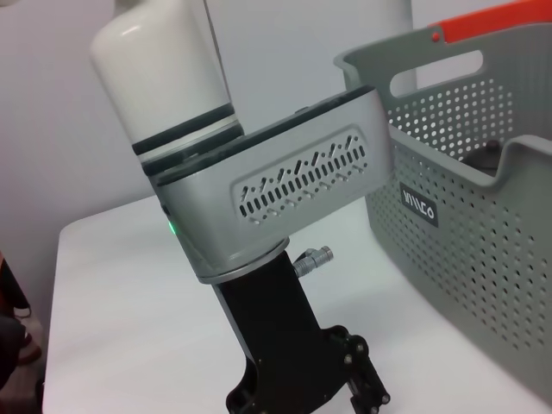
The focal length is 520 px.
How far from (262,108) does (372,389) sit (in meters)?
0.569

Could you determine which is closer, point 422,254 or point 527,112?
point 422,254

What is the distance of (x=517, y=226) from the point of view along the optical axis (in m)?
0.307

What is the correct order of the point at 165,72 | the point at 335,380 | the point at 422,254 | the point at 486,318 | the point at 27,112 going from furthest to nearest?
the point at 27,112 > the point at 422,254 > the point at 486,318 > the point at 335,380 > the point at 165,72

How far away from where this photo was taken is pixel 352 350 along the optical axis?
0.305 metres

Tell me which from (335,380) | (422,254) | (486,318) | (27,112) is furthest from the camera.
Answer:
(27,112)

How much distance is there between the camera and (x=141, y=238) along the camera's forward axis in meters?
0.681

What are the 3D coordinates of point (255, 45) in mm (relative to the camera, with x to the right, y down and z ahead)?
(-38, -241, 771)

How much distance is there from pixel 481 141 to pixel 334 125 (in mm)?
413

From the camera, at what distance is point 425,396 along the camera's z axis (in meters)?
0.381

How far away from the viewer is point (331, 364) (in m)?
0.292

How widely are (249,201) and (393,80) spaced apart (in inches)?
27.34

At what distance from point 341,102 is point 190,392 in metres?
0.289

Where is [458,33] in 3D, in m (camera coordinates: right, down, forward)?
(0.184, -0.183, 0.550)

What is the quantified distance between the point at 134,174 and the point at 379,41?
16.72 inches

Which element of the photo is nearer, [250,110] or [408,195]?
[408,195]

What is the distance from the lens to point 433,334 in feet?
1.414

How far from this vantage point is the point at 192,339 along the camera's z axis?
19.18 inches

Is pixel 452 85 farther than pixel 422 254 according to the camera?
Yes

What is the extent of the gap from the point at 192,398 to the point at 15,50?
1.656 ft

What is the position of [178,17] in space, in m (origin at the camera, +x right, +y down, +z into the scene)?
(-0.048, -0.088, 0.243)

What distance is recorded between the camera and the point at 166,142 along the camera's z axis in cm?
24.7

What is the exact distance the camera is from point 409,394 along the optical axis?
1.263 feet
